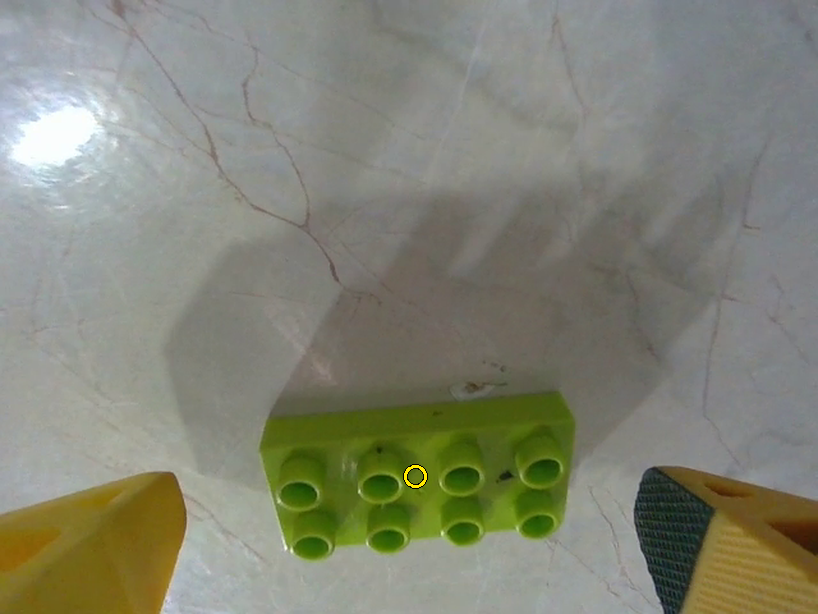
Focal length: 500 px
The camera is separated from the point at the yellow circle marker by 10.3 cm.
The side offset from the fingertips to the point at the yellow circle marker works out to 0.1 cm right.
